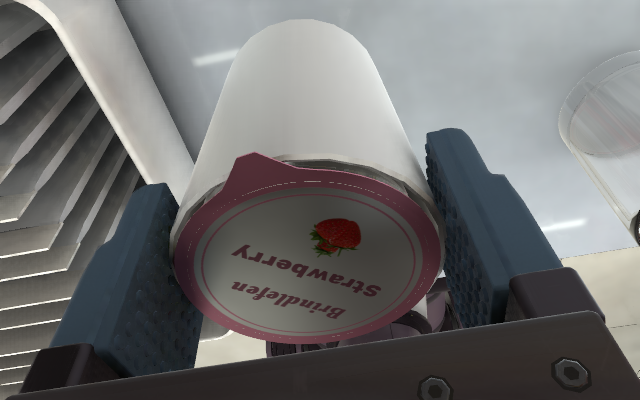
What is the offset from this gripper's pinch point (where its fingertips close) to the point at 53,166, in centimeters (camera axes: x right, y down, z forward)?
(-10.8, -1.6, 5.0)

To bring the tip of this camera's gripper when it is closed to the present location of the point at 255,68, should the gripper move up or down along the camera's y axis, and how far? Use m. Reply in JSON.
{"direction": "up", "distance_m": 0.044}

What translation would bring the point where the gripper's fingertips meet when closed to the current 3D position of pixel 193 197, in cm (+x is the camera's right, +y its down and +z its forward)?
(-2.5, -0.2, -3.2)

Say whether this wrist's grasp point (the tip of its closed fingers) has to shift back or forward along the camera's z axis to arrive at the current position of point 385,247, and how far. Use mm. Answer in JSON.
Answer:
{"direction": "back", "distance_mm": 23}

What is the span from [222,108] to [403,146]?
2.22 inches

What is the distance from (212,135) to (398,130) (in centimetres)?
5.2

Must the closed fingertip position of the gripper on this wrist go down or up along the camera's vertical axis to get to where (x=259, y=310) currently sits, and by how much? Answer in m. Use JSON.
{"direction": "down", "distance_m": 0.030}

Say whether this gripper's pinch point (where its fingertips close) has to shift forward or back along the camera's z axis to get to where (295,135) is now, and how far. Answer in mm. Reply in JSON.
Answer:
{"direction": "back", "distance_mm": 33}

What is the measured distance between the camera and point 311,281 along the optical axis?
11.6cm

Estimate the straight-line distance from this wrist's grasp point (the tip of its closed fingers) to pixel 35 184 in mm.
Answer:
114

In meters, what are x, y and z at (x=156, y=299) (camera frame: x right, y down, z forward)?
(-0.039, 0.024, 0.104)

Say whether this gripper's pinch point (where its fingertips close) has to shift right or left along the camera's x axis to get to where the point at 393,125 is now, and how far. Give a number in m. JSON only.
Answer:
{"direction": "right", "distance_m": 0.025}

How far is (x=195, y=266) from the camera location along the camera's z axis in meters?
0.109

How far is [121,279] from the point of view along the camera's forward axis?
0.316 feet

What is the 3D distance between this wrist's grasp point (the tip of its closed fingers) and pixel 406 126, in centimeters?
15.9

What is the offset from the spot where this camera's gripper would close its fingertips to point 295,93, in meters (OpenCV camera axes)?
(-0.003, -0.030, -0.016)

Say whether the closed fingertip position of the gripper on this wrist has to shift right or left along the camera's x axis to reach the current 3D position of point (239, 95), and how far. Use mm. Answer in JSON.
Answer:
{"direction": "left", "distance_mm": 20}

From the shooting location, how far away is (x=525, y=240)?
0.082m

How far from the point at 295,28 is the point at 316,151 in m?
0.084

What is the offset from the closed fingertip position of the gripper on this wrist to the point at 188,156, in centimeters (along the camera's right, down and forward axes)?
(-7.7, -2.9, 13.7)
